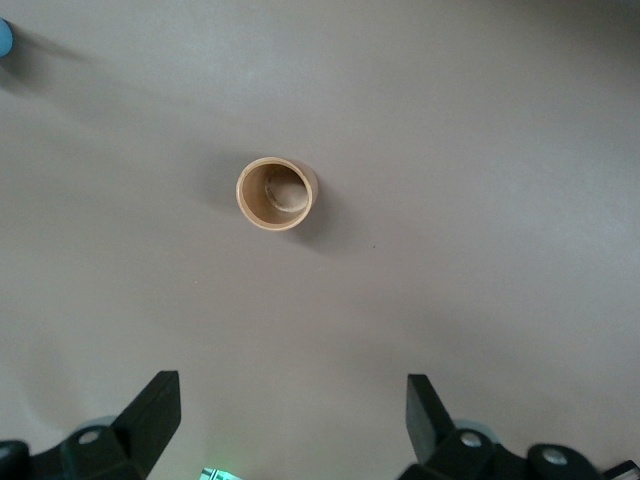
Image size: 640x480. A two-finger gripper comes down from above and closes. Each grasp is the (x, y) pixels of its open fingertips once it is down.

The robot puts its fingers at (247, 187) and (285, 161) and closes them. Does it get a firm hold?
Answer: No

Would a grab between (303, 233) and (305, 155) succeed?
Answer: No

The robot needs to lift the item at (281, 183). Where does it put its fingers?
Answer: [[285, 219], [289, 154]]

